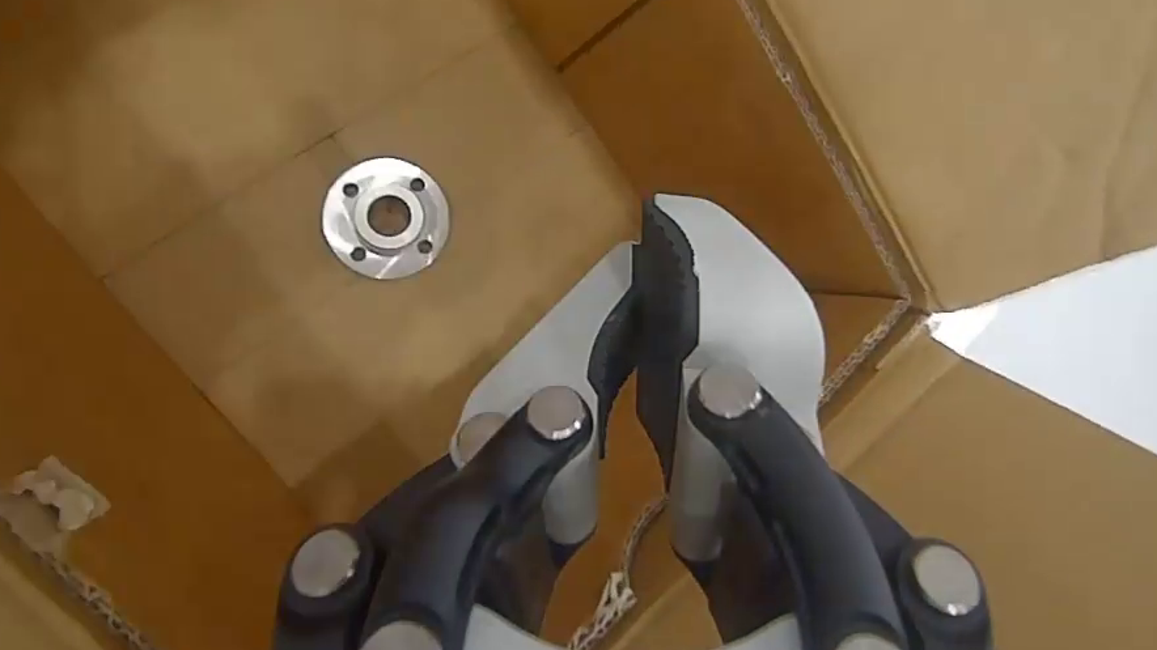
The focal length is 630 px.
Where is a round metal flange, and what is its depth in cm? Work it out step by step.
Position in the image: (384, 211)
Endpoints: (386, 157), (386, 279)
Size in pixels = 279 - 157 = 122 px
Real size ~ 5.7 cm
Distance = focal length * real size / size in pixels = 630 * 5.7 / 122 = 29.4 cm
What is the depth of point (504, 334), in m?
0.32
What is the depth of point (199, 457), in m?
0.22
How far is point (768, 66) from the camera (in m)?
0.21
